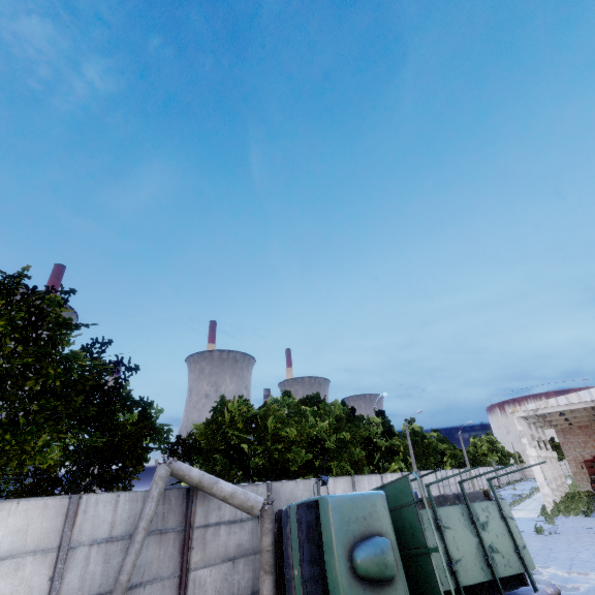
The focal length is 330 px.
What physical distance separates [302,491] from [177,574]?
518cm

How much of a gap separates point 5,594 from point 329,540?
6.29 m

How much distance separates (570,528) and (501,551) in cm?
1549

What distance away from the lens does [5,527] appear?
6.49 m

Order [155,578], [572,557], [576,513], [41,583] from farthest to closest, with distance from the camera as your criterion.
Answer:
[576,513] > [572,557] > [155,578] > [41,583]

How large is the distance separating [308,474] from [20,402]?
13.2 m

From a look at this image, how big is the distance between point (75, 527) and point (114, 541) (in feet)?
3.13

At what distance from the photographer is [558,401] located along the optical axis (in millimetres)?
28683

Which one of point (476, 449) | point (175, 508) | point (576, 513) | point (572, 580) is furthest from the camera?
point (476, 449)

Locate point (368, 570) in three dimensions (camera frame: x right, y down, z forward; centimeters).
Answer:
(157, 604, 725)

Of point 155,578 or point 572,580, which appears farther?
point 572,580

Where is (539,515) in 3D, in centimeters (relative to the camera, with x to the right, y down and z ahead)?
(1936, 1752, 2601)

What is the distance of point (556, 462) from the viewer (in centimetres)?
4231

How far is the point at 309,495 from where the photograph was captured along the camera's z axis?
1264 cm

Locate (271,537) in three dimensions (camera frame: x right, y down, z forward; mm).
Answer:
(-700, 6557, 9008)

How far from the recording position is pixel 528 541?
58.4 ft

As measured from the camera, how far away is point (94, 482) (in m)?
12.6

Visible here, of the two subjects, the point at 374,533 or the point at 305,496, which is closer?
the point at 374,533

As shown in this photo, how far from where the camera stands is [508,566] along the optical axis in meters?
10.5

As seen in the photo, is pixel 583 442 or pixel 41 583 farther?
pixel 583 442

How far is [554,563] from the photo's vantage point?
1362 centimetres

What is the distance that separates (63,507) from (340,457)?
13211 mm

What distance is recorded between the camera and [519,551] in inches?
428
